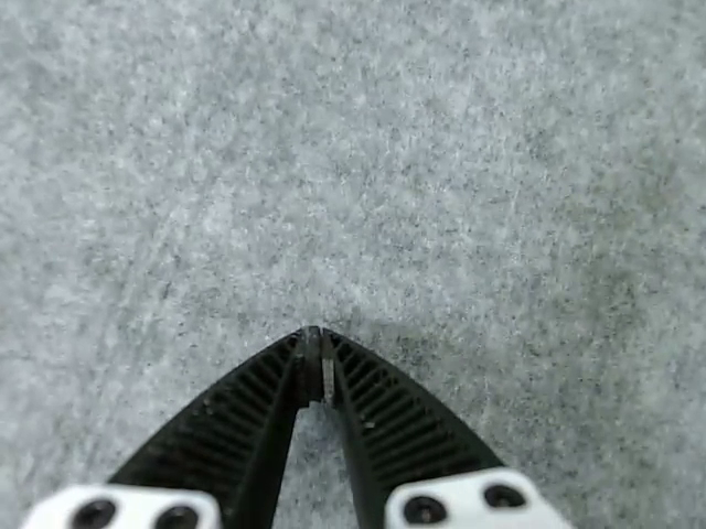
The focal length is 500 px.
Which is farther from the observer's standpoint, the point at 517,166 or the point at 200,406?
the point at 517,166

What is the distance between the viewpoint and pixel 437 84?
0.14 m

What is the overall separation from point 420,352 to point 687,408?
7.1 centimetres

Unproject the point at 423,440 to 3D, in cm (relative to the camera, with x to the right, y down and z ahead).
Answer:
(1.4, 3.2, 8.8)

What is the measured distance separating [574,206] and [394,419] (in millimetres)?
83

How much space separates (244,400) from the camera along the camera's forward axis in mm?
100

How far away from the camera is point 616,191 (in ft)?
0.45

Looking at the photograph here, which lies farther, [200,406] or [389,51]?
[389,51]

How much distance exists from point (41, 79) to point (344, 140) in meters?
0.09

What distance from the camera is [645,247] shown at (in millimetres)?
136

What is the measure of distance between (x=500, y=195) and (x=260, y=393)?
0.273 feet

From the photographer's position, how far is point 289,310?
136mm

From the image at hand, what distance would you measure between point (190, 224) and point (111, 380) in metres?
0.05

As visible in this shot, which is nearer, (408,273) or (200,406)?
(200,406)

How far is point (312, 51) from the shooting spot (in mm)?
144

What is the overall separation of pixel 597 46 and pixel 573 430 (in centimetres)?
10.5

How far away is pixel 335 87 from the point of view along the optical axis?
0.14 m

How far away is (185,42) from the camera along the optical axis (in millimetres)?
145

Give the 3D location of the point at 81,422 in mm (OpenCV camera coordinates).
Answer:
(-69, 44, 134)

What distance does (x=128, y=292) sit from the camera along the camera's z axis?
13.7 centimetres

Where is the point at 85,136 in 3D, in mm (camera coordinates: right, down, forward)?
(-72, -34, 143)
